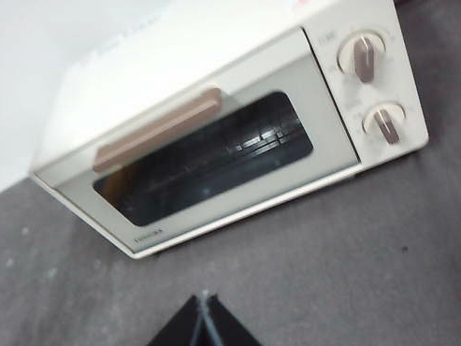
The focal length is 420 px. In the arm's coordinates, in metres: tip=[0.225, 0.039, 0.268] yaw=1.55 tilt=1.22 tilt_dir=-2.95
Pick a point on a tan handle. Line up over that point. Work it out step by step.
Tan handle: at (202, 108)
Where the gripper would land: below the image
Error right in the image ~ -0.034 m
Error up in the image ~ 0.233 m
Image right, in the arm's axes = (cos(yaw), sin(yaw)) = (cos(1.55), sin(1.55)) = (0.021, 1.000)
Image up, in the arm's axes = (-sin(yaw), cos(yaw)) = (-1.000, 0.021)
Move = error right * image right + error up * image up = -0.034 * (0.021, 1.000) + 0.233 * (-1.000, 0.021) = (-0.234, -0.029) m
Target = tip + move = (0.225, 0.039) + (-0.234, -0.029) = (-0.009, 0.010) m
Distance to move = sqrt((-0.234)**2 + (-0.029)**2) = 0.236 m
Lined up before the move (within 0.02 m)? 0.236 >= 0.02, so no
